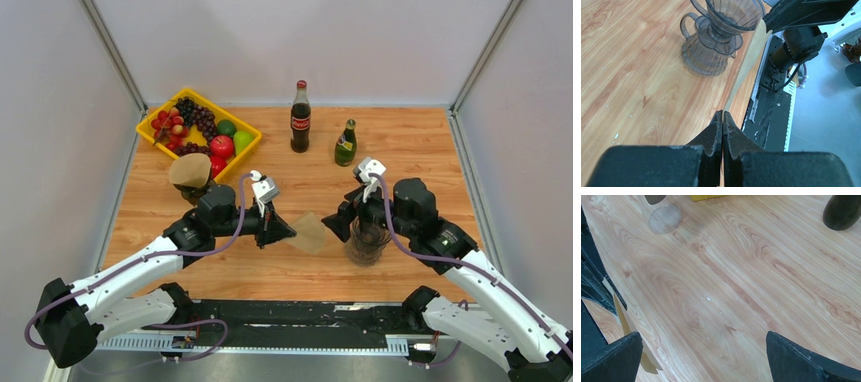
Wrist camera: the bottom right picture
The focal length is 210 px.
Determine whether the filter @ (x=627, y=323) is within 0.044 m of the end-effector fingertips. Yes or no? no
